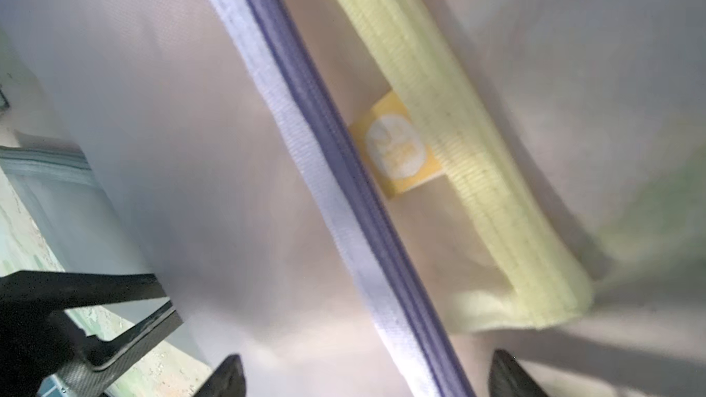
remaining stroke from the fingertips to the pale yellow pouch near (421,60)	1.0 centimetres.
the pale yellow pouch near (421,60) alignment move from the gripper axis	Right by 1.2 centimetres, then up by 7.4 centimetres.
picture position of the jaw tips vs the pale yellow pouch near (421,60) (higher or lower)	Lower.
